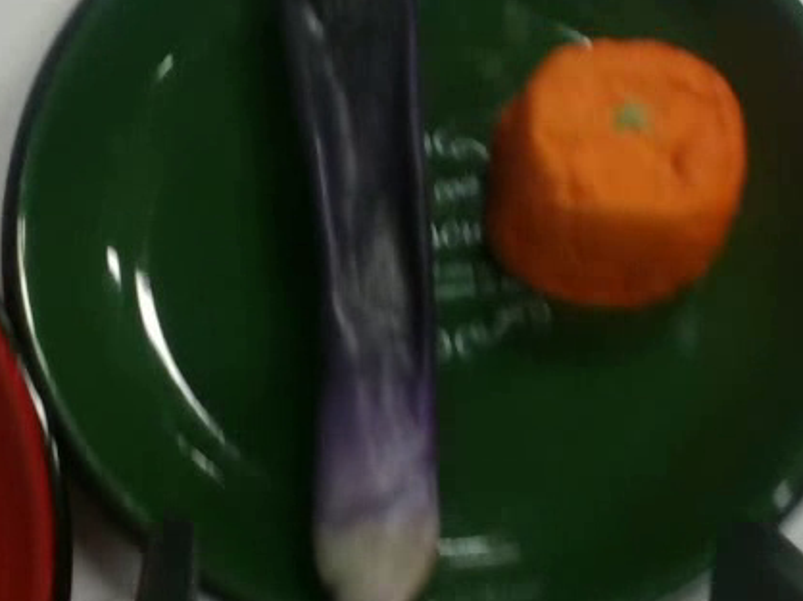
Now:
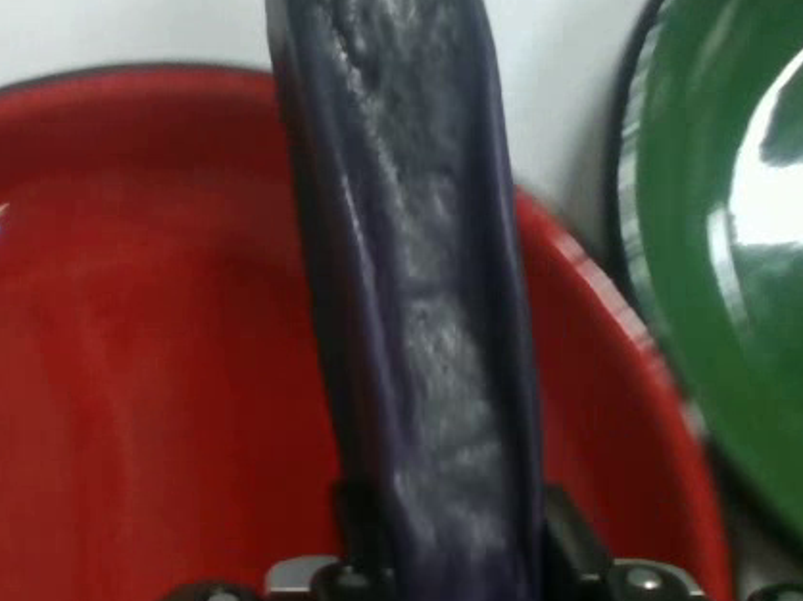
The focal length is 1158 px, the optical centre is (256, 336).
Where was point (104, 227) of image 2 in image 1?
out of view
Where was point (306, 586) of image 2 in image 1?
on the gripper
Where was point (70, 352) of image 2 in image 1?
out of view
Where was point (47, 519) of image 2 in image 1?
out of view
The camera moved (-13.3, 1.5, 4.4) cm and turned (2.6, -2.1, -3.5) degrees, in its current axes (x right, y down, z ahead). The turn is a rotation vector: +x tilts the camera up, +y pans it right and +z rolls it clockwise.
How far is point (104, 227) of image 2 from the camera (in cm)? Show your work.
Match in image 1: out of view, so can't triangulate
Depth ≈ 30.0 cm
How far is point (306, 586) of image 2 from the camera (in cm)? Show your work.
Match in image 1: it moves with the camera, so can't triangulate
Depth ≈ 14.7 cm
